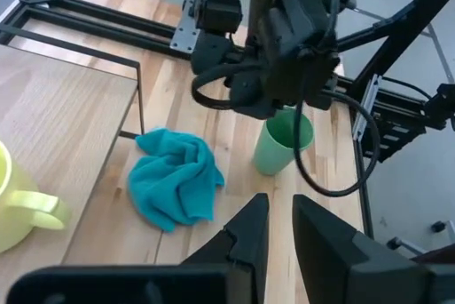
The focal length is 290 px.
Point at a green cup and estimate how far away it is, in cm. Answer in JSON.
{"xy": [273, 156], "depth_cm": 48.1}
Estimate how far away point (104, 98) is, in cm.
36.7
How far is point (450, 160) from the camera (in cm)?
205.6
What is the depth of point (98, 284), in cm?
3.5
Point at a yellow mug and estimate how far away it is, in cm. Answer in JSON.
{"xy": [11, 209], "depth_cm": 21.7}
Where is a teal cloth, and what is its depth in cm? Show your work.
Position in the image: (175, 176)
Opposite edges: (129, 173), (215, 189)
Span in the image = sqrt((215 - 129)**2 + (189 - 173)**2) = 87 px
True span ~ 13.9 cm
Depth = focal length * true span / span in the image = 290 * 13.9 / 87 = 46.3 cm
